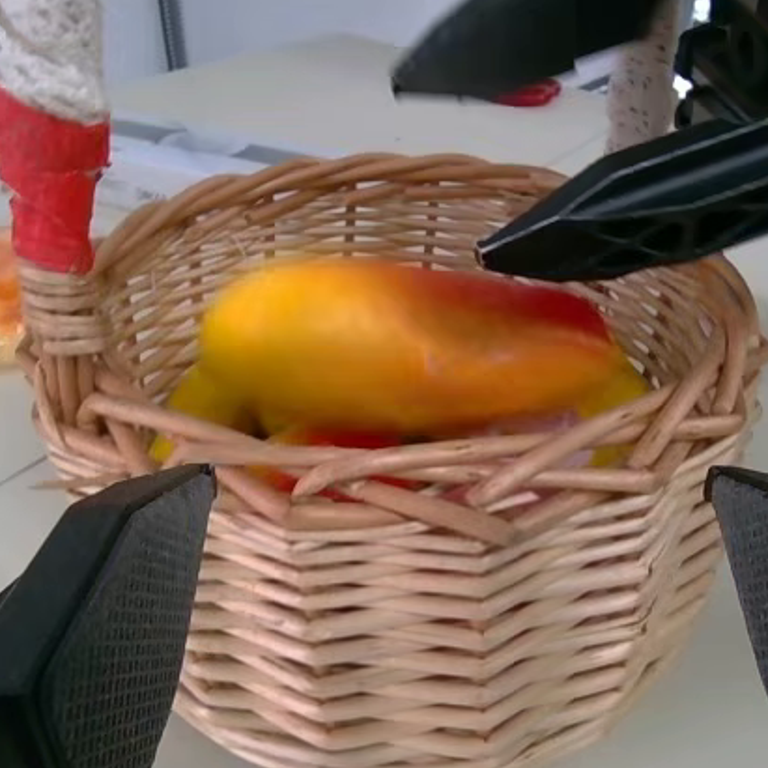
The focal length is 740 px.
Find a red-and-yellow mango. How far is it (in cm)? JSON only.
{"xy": [395, 344], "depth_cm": 20.0}
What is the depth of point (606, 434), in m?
0.140
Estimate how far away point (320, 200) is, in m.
0.277
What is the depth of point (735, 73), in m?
0.175
